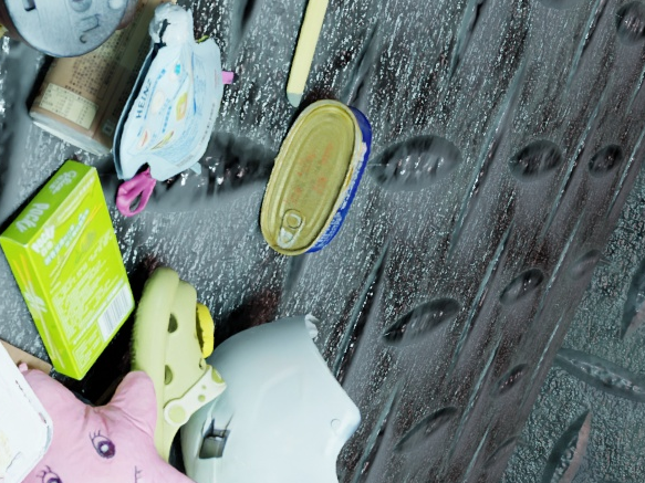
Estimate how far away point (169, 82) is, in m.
0.65
